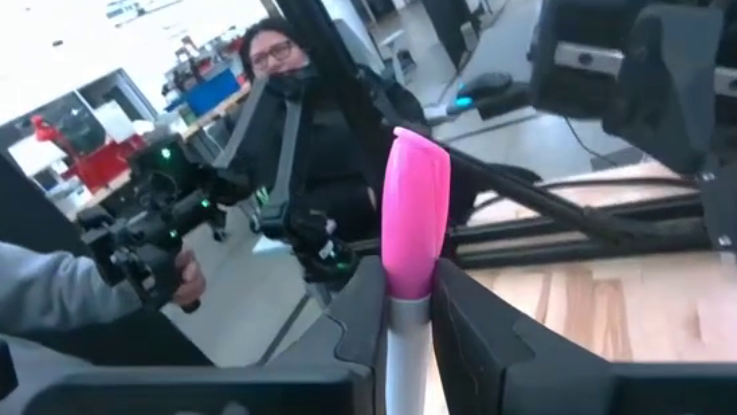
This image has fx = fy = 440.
From this vantage point, how far off is the spot at 602,30?
a. 19 cm b. 29 cm
-> a. 19 cm
From the camera, how far is the spot at 627,183?
a. 104 cm b. 15 cm c. 29 cm d. 55 cm
-> d. 55 cm
does the spot at 120,245 sit further than 90 cm away from the lens
a. Yes b. No
-> b. No
What's the depth of the spot at 473,316 in this frame?
a. 13 cm b. 8 cm
-> b. 8 cm
Length of the straight line joining the spot at 602,30 and the spot at 157,19?
a. 535 cm b. 288 cm
-> a. 535 cm
How far is the spot at 388,147 away from the spot at 473,316?
a. 44 cm b. 29 cm
-> a. 44 cm
